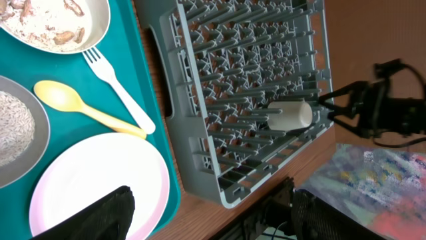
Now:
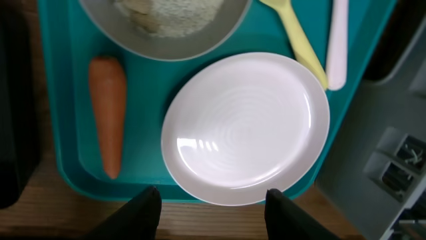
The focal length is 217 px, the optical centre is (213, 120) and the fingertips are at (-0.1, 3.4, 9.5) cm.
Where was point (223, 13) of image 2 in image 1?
[38, 131]
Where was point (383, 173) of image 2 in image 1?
[204, 163]
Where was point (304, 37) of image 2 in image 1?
[108, 116]
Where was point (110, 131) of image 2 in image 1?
out of view
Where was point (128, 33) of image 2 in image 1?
out of view
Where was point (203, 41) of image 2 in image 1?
[32, 155]
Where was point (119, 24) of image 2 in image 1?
out of view
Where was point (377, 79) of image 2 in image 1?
[170, 114]
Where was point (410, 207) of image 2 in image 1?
[219, 173]
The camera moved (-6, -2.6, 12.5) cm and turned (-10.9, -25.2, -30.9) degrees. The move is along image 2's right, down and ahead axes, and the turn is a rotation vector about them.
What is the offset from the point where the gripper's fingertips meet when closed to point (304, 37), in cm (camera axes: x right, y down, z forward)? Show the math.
In image 1: (108, 116)
Lens distortion: small
Corrected for the turn = (108, 116) rotated by (10.9, 25.2, 30.9) degrees = (231, 51)
Disparity in x = 231 - 304 = -73 px
Pixels from centre = 231 - 213 = 18 px
Depth = (focal length · move right - pixels from centre · move ahead) / disparity = (217 · (-6) - 18 · 12.5) / (-73) = (-1302 - 225) / (-73) = -1527 / (-73) = 20.9 cm
Right of the camera ≈ 8.8 cm
Down from the camera ≈ -8.1 cm
From the fingertips = (right, down, depth) - fingertips = (8.8, -8.1, 20.9) - (-0.1, 3.4, 9.5) = (8.9, -11.5, 11.4) cm
If I closed now, would that point be between the fingertips? no
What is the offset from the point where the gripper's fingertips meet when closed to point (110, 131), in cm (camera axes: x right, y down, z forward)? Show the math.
In image 1: out of view, so can't triangulate
Estimated depth ≈ 20.5 cm
Right of the camera = (x - centre x) · depth / focal length = (110 - 213) · 20.5 / 217 = -9.7 cm
Down from the camera = (y - centre y) · depth / focal length = (131 - 120) · 20.5 / 217 = 1.0 cm
From the fingertips = (right, down, depth) - fingertips = (-9.7, 1.0, 20.5) - (-0.1, 3.4, 9.5) = (-9.6, -2.4, 11.0) cm
If I closed now, would that point be between the fingertips? no
